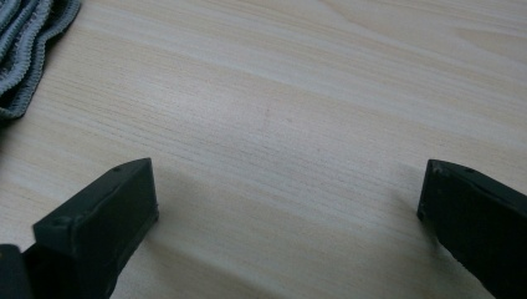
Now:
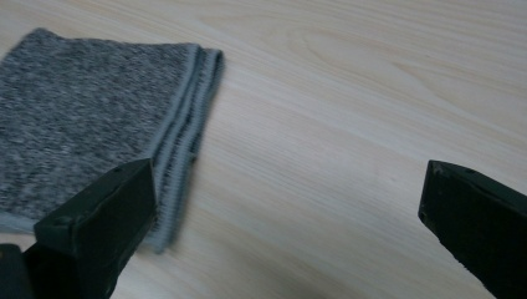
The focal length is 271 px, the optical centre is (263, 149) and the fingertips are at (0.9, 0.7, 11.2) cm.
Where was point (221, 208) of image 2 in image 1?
[46, 181]
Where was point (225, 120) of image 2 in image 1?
[71, 67]
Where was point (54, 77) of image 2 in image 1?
out of view
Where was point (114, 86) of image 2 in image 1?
out of view
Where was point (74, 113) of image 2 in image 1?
out of view
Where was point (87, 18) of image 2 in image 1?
out of view
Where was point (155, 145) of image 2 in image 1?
out of view
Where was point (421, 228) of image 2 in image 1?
[328, 179]
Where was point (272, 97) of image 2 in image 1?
[139, 36]
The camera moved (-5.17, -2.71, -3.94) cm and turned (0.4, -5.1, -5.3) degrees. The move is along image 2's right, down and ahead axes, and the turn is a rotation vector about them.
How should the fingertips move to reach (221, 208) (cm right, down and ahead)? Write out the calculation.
In image 1: (46, 181)
Lens distortion: small
With the camera's turn undone = (46, 181) rotated by (-0.4, 5.1, 5.3) degrees = (81, 163)
Parallax in x = 81 - 221 = -140 px
Pixels from centre = 81 - 263 = -182 px
Depth = (focal length * move right - pixels from centre * move ahead) / parallax = (271 * (-5.17) - (-182) * (-3.94)) / (-140) = (-1401.07 - 717.08) / (-140) = -2118.15 / (-140) = 15.1 cm
Right of the camera = (x - centre x) * depth / focal length = (221 - 263) * 15.1 / 271 = -2.3 cm
Down from the camera = (y - centre y) * depth / focal length = (208 - 149) * 15.1 / 271 = 3.3 cm
From the fingertips = (right, down, depth) - fingertips = (-2.3, 3.3, 15.1) - (0.9, 0.7, 11.2) = (-3.2, 2.6, 3.9) cm
Would the fingertips close on that exact spot? no
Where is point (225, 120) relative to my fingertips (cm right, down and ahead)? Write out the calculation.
In image 1: (71, 67)
Lens distortion: small
With the camera's turn undone = (71, 67) rotated by (-0.4, 5.1, 5.3) degrees = (113, 58)
Parallax in x = 113 - 225 = -112 px
Pixels from centre = 113 - 263 = -150 px
Depth = (focal length * move right - pixels from centre * move ahead) / parallax = (271 * (-5.17) - (-150) * (-3.94)) / (-112) = (-1401.07 - 591) / (-112) = -1992.07 / (-112) = 17.8 cm
Right of the camera = (x - centre x) * depth / focal length = (225 - 263) * 17.8 / 271 = -2.5 cm
Down from the camera = (y - centre y) * depth / focal length = (120 - 149) * 17.8 / 271 = -1.9 cm
From the fingertips = (right, down, depth) - fingertips = (-2.5, -1.9, 17.8) - (0.9, 0.7, 11.2) = (-3.4, -2.6, 6.6) cm
Would the fingertips close on that exact spot? no
